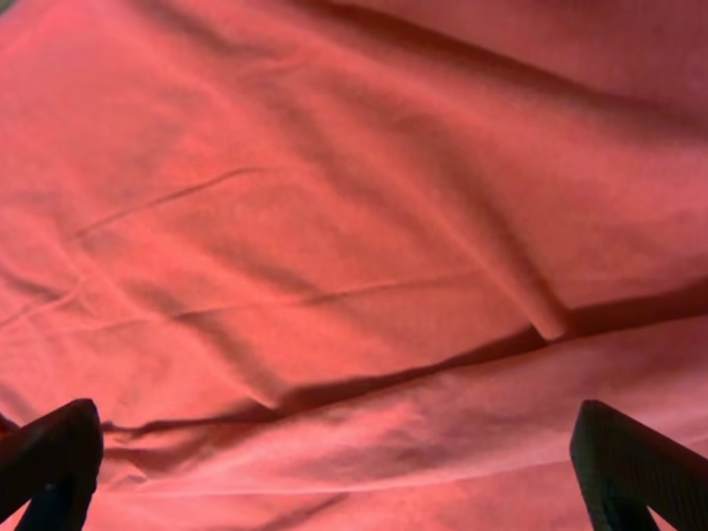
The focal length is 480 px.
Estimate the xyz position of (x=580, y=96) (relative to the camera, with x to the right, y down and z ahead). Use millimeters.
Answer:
(78, -58, 167)

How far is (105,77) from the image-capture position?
22.8cm

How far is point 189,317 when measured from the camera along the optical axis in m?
0.26

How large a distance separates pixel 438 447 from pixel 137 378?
181 mm

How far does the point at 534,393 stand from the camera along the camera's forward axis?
8.09 inches

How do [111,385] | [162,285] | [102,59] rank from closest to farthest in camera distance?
[102,59]
[162,285]
[111,385]

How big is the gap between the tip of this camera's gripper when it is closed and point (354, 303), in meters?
0.13

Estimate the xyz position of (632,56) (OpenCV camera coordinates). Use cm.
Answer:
(9.2, -6.9, 16.0)

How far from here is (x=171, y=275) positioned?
0.25 m

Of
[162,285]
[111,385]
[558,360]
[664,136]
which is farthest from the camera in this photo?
[111,385]

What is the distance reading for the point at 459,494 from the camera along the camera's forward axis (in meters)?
0.23

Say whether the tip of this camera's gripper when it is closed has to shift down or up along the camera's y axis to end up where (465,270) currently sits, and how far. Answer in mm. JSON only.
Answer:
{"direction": "up", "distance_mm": 32}

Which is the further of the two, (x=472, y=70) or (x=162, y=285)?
(x=162, y=285)

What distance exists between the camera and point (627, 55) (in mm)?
160

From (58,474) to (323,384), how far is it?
0.547 feet

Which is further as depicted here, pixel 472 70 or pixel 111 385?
pixel 111 385

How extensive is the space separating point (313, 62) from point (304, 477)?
21.2 centimetres

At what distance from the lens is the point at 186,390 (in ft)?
0.90

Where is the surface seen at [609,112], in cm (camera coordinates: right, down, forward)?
(8.7, -5.2, 16.6)

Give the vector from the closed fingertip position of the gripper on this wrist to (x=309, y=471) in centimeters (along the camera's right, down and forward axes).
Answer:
(-2.1, 7.8, 16.6)

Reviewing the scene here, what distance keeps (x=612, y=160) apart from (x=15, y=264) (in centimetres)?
33.0

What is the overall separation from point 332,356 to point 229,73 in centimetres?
13.9

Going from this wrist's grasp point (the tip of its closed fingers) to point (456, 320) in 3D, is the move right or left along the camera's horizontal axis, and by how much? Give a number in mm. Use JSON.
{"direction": "right", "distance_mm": 48}

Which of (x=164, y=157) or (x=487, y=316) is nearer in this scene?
(x=487, y=316)

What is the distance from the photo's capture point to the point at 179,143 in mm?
226

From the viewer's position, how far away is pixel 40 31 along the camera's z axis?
0.764 feet

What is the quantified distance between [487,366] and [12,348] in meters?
0.31
